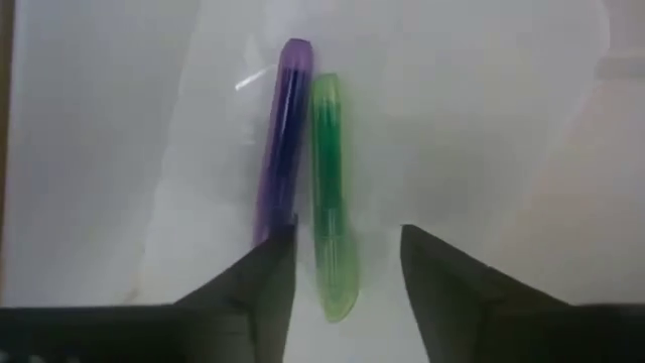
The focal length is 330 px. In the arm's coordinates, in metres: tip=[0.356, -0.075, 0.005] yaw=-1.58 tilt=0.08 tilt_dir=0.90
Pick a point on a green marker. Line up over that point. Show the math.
Green marker: pixel (333, 192)
Going straight down, the gripper lands at: (349, 228)
Error right in the picture ~ -0.006 m
Error up in the picture ~ 0.015 m
Picture right, in the arm's axes = (cos(yaw), sin(yaw)) = (cos(-1.58), sin(-1.58)) = (-0.009, -1.000)
Picture up, in the arm's axes = (-sin(yaw), cos(yaw)) = (1.000, -0.009)
Move = error right * picture right + error up * picture up = -0.006 * (-0.009, -1.000) + 0.015 * (1.000, -0.009) = (0.015, 0.006) m
Target = tip + move = (0.356, -0.075) + (0.015, 0.006) = (0.371, -0.069) m
Length of the move = sqrt(0.015**2 + 0.006**2) = 0.016 m
Already lined up (within 0.02 m)? 0.016 < 0.02, so yes
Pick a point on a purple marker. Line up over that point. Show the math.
Purple marker: pixel (283, 142)
Going straight down, the gripper lands at: (349, 228)
Error right in the picture ~ -0.022 m
Error up in the picture ~ 0.032 m
Picture right, in the arm's axes = (cos(yaw), sin(yaw)) = (cos(-1.58), sin(-1.58)) = (-0.009, -1.000)
Picture up, in the arm's axes = (-sin(yaw), cos(yaw)) = (1.000, -0.009)
Move = error right * picture right + error up * picture up = -0.022 * (-0.009, -1.000) + 0.032 * (1.000, -0.009) = (0.032, 0.022) m
Target = tip + move = (0.356, -0.075) + (0.032, 0.022) = (0.388, -0.053) m
Length of the move = sqrt(0.032**2 + 0.022**2) = 0.039 m
Already lined up (within 0.02 m)? 0.039 >= 0.02, so no
